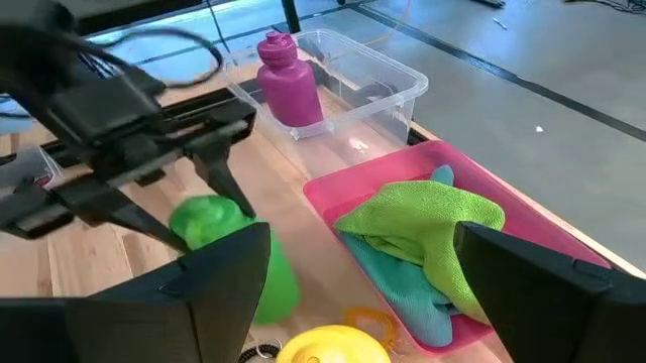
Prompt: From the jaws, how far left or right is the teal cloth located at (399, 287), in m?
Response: right by 0.06

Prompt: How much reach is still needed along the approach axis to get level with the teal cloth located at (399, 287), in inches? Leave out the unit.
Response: 6

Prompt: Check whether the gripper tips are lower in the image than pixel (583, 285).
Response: no

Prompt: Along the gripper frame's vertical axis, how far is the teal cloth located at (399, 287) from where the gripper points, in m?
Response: down by 0.14

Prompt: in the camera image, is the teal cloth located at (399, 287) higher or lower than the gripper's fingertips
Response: lower

